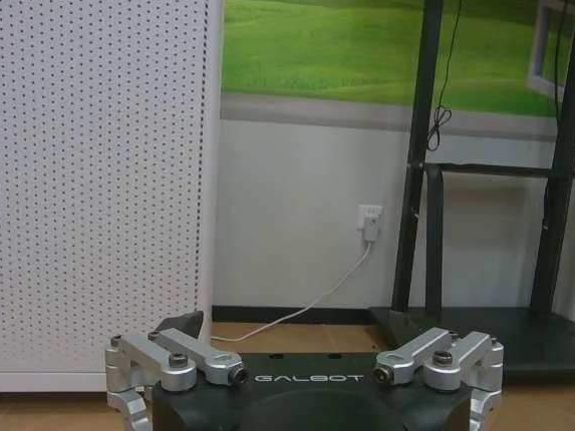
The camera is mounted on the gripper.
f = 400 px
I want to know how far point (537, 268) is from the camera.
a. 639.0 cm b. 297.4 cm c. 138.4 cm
c
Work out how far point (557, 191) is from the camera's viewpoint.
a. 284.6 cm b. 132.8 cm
b
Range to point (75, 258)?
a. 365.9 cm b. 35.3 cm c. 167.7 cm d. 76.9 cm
d
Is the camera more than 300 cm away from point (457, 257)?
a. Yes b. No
b
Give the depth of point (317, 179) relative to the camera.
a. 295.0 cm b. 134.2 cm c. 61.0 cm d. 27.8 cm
b
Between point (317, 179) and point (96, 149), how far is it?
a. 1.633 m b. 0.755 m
b
